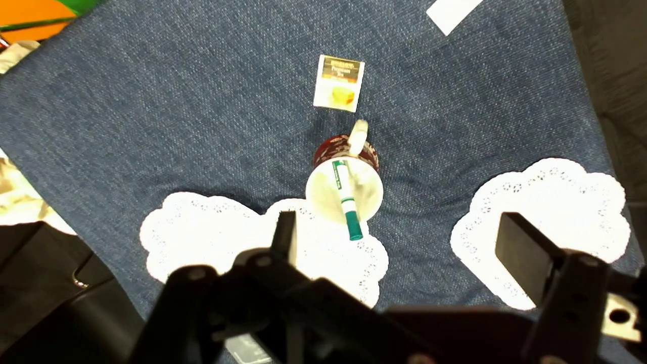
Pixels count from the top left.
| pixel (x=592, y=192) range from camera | 52.7cm |
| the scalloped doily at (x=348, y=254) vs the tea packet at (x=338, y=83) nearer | The tea packet |
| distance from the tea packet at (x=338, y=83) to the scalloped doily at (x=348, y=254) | 26.6cm |
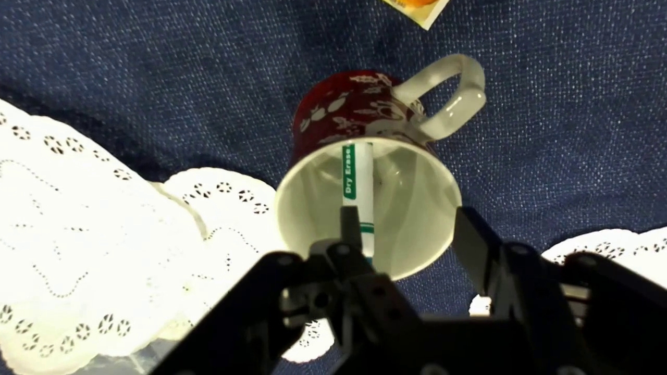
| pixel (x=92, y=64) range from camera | 23.6cm |
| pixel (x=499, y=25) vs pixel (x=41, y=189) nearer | Pixel (x=499, y=25) |
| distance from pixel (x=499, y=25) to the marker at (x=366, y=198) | 12.6cm |
